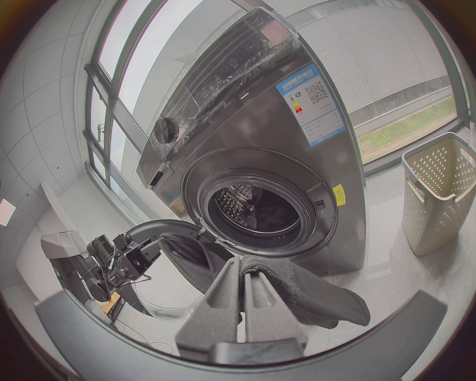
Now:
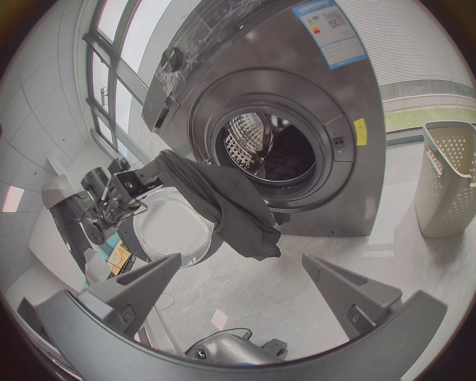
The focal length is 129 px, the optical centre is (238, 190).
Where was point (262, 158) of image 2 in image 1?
[253, 206]
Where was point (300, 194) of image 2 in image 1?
[290, 246]
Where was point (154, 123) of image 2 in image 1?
[149, 182]
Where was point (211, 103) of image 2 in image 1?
[202, 173]
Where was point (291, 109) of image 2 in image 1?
[275, 181]
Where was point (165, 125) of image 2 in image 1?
[160, 185]
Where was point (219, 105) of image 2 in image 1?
[210, 175]
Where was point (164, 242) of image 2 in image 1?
[160, 296]
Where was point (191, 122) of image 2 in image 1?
[184, 186]
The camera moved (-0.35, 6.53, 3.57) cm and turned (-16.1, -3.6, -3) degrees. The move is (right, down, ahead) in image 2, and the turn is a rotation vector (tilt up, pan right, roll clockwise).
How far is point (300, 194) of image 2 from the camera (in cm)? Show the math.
In image 1: (290, 246)
Lens distortion: too large to triangulate
Depth ≈ 36.6 cm
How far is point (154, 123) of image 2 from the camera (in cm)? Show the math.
In image 1: (149, 182)
Lens distortion: too large to triangulate
Depth ≈ 34.6 cm
